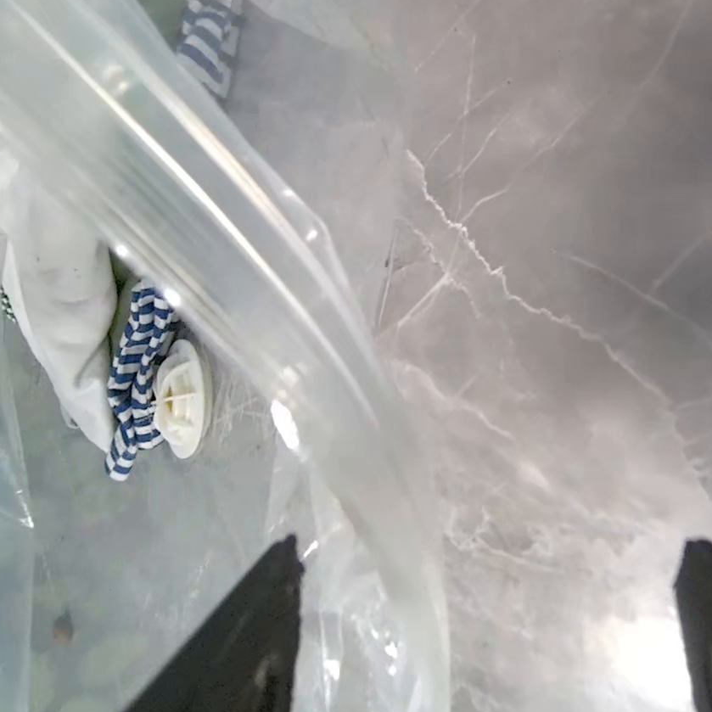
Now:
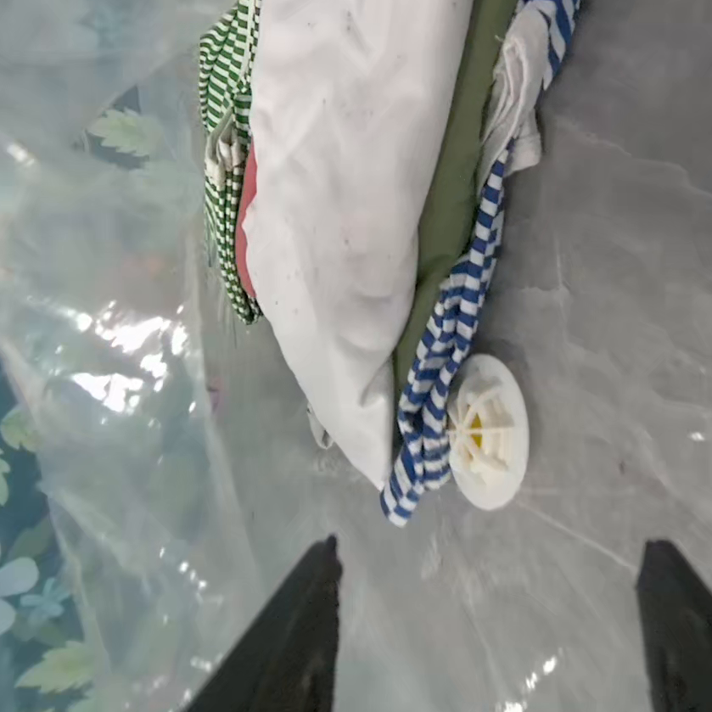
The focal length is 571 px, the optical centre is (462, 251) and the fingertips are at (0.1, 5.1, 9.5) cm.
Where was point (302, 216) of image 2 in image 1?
[14, 237]
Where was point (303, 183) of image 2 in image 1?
[16, 207]
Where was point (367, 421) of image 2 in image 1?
[86, 400]
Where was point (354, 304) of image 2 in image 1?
[55, 308]
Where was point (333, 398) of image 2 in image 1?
[59, 384]
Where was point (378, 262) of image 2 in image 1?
[67, 274]
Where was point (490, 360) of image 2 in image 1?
[185, 343]
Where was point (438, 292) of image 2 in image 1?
[132, 294]
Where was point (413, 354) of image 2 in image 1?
[118, 343]
